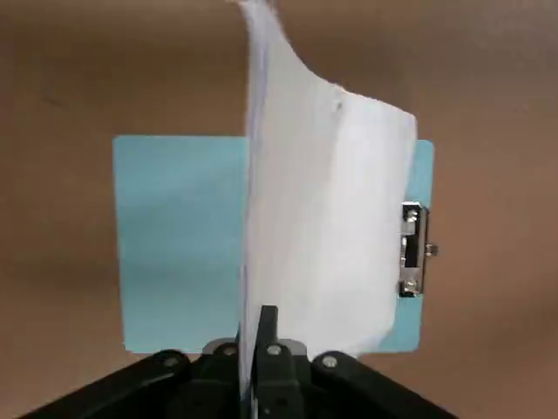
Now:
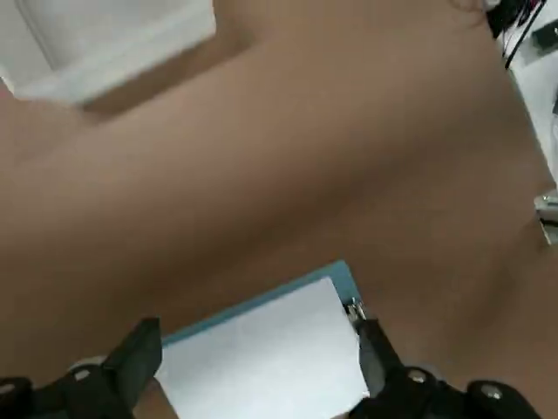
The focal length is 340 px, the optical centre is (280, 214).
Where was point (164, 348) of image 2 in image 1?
[125, 145]
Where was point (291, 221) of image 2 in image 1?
[392, 45]
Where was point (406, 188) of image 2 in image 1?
out of view
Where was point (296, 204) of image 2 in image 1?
[411, 25]
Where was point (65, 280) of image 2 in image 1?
out of view
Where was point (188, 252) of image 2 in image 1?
[228, 18]
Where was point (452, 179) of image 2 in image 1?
out of view
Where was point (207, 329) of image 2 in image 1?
[200, 145]
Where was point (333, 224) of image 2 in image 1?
[445, 80]
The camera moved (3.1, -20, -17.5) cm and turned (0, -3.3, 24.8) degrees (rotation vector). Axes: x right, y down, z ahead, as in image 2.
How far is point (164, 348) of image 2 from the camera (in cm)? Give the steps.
In image 1: (125, 145)
Lens distortion: small
Without the rotation = (125, 145) rotated by (0, 3.3, -24.8) degrees = (133, 212)
Disparity in y = 212 - 348 = -136 px
Pixels from centre = 212 - 214 = -2 px
Depth = (focal length × move down - pixels from centre × move ahead) / disparity = (340 × (-20) - (-2) × (-17.5)) / (-136) = (-6800 - 35) / (-136) = -6835 / (-136) = 50.3 cm
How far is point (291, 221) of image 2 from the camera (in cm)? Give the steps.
In image 1: (392, 45)
Lens distortion: small
Without the rotation = (392, 45) rotated by (0, 3.3, -24.8) degrees = (330, 7)
Disparity in y = 7 - 221 = -214 px
Pixels from centre = 7 - 214 = -207 px
Depth = (focal length × move down - pixels from centre × move ahead) / disparity = (340 × (-20) - (-207) × (-17.5)) / (-214) = (-6800 - 3622.5) / (-214) = -10422.5 / (-214) = 48.7 cm
